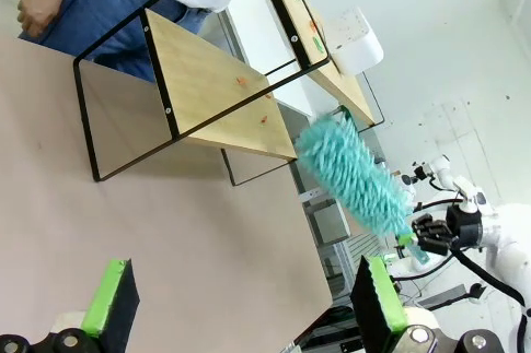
Width-wise, the teal fluffy duster comes in at 3.6 in.
From the lens, the teal fluffy duster is about 25.9 in away.
